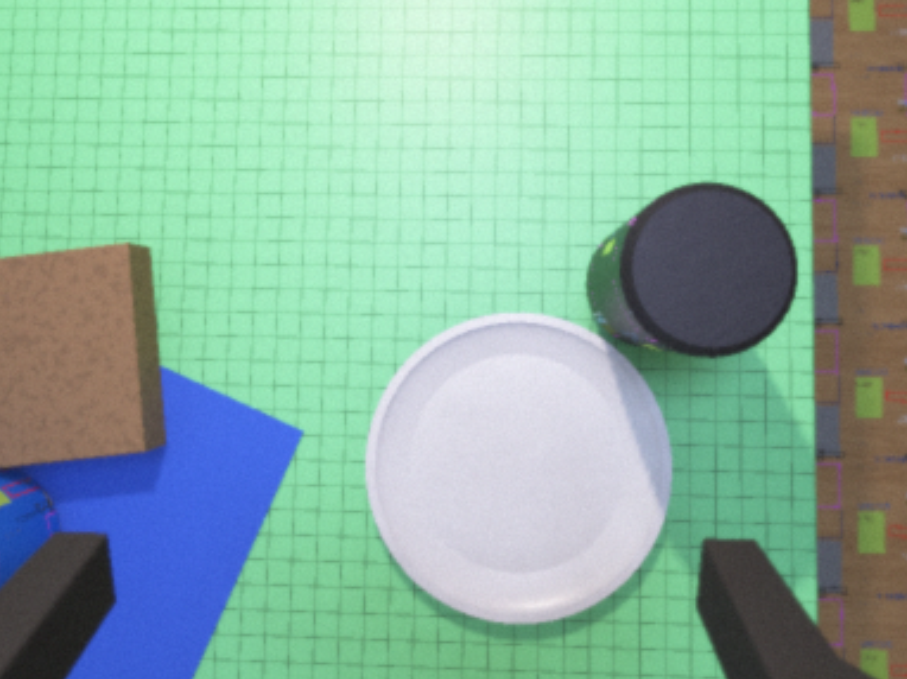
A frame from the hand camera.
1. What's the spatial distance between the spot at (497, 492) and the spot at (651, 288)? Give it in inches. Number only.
6.5
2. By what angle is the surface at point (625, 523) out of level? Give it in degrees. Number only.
22
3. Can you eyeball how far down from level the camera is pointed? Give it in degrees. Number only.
86
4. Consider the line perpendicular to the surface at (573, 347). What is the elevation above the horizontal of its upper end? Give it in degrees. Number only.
63
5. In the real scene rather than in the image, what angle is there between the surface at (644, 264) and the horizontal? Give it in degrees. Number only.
2
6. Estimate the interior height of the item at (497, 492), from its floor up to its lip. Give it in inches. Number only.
0.3
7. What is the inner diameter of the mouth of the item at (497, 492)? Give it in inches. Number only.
5.7
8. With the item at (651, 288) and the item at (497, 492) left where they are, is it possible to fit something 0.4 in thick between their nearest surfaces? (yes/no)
No
